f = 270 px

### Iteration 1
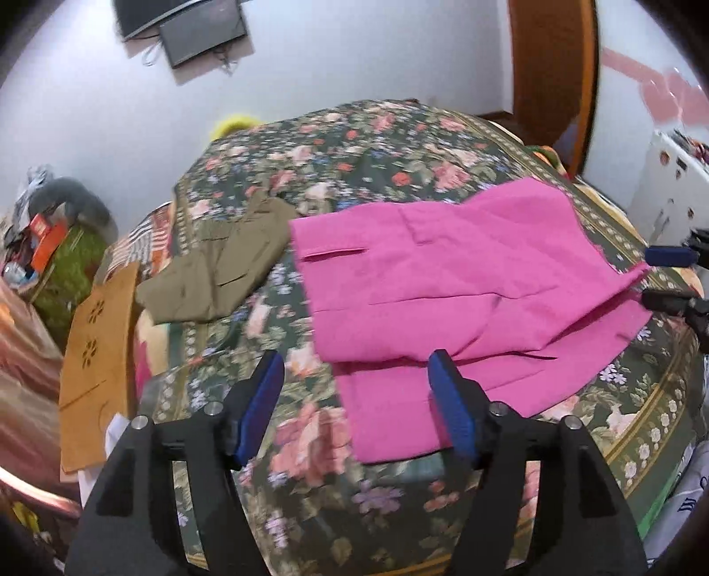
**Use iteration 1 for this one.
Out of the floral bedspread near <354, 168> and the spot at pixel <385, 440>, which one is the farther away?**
The floral bedspread near <354, 168>

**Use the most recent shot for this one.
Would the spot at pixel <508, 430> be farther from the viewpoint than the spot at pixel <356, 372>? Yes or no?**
No


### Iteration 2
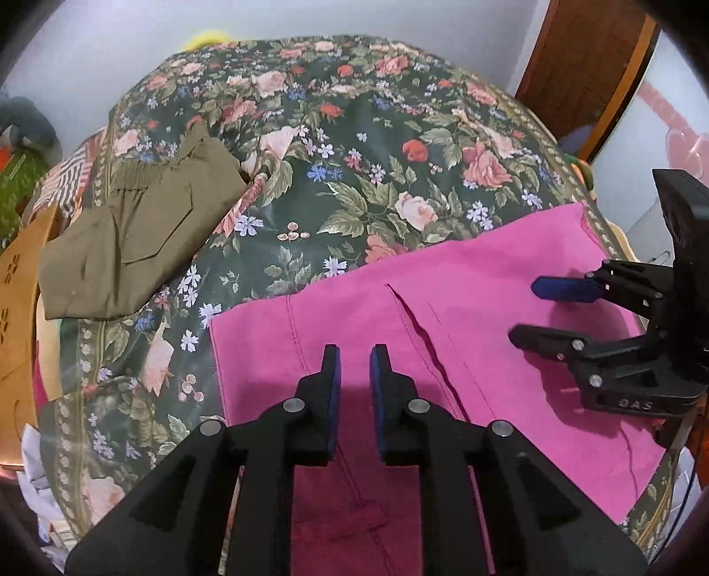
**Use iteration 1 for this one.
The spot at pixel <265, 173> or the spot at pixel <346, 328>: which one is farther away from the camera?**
The spot at pixel <265, 173>

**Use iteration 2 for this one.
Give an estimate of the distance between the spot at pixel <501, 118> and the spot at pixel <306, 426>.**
427 millimetres

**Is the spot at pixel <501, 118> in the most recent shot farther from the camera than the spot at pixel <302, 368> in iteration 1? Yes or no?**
Yes

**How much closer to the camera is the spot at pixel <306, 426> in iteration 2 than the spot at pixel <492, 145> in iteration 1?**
340 millimetres

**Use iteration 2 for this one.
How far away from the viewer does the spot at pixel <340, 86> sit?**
328 millimetres

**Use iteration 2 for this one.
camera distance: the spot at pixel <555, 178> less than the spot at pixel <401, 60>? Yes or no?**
Yes

